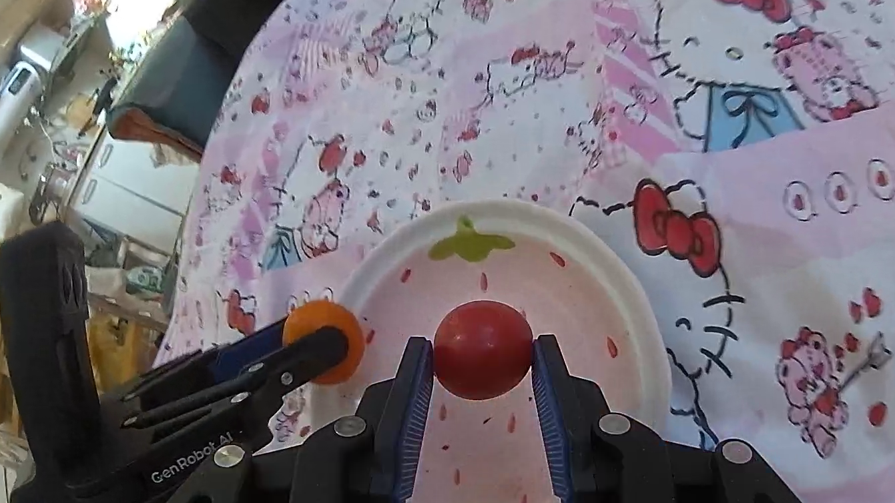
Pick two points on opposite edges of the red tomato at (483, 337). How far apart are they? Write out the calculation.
True span ≈ 3.1 cm
Edge pixels: (483, 300), (483, 399)
Span in the image = 399 − 300 = 99 px
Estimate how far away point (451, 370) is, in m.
0.117
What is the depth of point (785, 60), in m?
0.147
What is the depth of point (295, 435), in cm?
24.6
